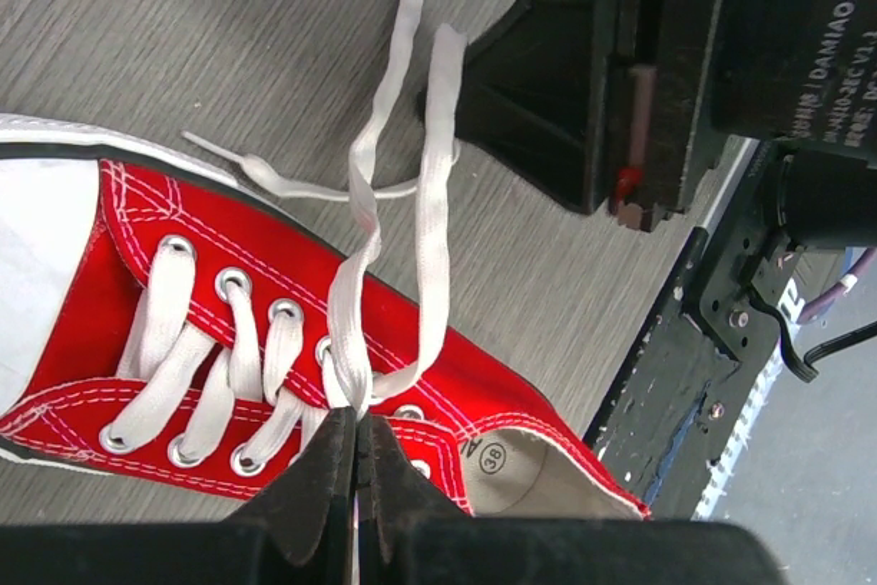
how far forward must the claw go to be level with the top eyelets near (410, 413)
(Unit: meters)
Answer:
0.016 m
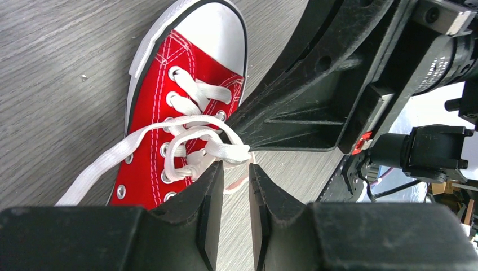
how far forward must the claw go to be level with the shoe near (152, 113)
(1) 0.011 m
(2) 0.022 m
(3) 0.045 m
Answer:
2
